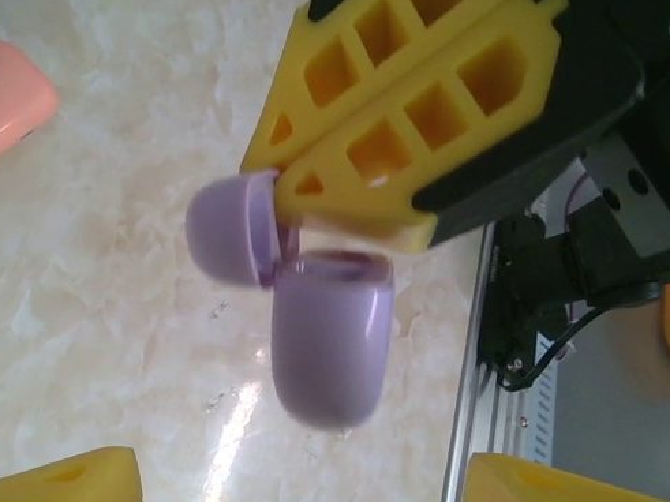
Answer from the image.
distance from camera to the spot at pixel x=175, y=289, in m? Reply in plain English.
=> The spot at pixel x=175, y=289 is at a depth of 0.297 metres.
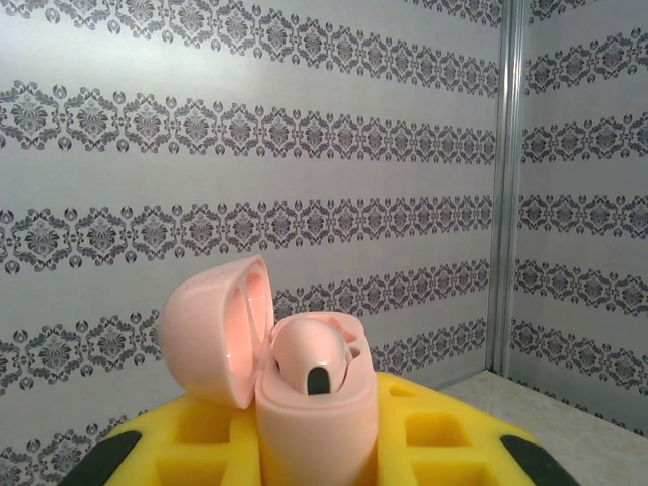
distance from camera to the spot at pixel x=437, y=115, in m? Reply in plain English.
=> The spot at pixel x=437, y=115 is at a depth of 0.740 metres.
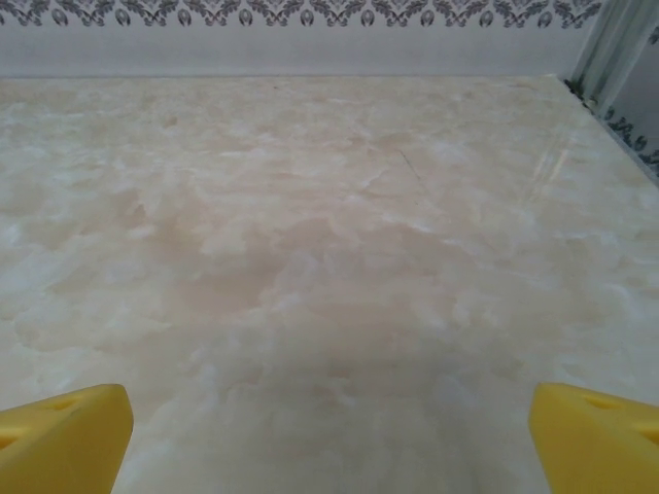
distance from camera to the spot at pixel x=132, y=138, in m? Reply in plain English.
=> The spot at pixel x=132, y=138 is at a depth of 0.322 metres.
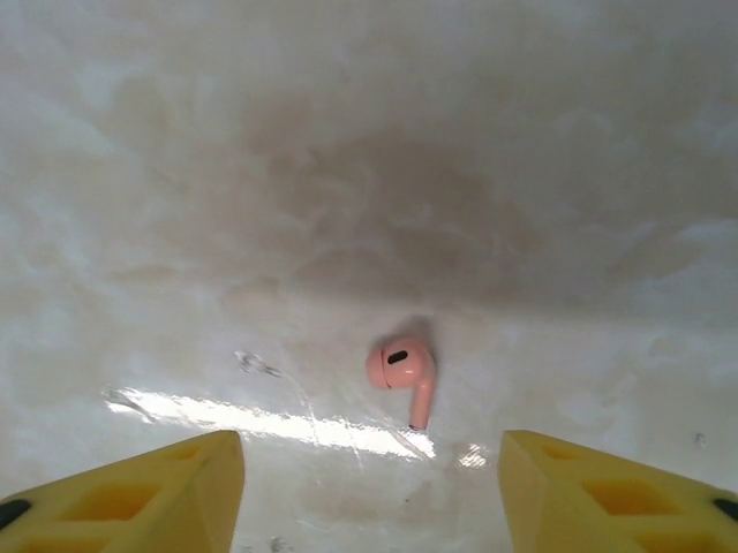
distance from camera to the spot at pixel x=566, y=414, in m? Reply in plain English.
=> The spot at pixel x=566, y=414 is at a depth of 0.152 metres.
